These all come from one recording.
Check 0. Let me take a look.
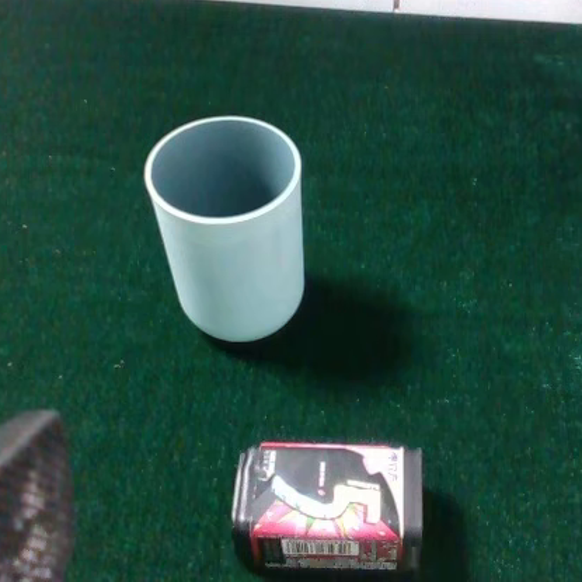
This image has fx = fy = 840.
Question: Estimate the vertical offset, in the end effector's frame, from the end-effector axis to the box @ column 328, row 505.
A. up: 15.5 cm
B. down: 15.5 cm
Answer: B

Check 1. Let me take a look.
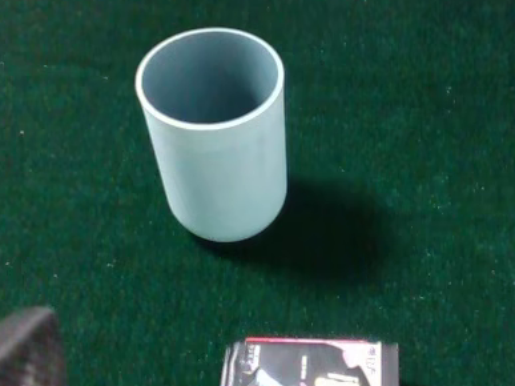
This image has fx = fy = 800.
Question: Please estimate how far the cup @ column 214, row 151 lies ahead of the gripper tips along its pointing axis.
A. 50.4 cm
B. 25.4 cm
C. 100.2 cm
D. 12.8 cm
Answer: B

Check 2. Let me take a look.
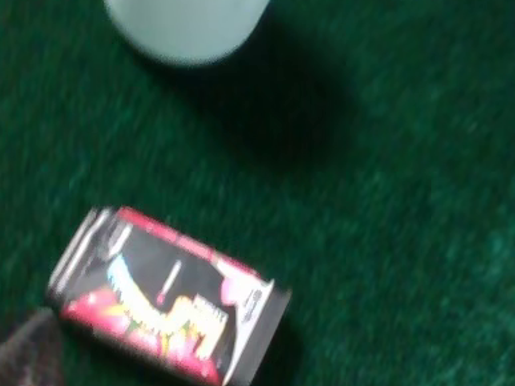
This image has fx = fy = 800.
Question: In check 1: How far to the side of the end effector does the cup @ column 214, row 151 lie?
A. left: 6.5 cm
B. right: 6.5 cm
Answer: A

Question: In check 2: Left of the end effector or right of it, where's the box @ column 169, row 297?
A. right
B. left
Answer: B

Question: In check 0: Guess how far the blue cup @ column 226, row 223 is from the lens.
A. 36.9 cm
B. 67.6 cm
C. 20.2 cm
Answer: A

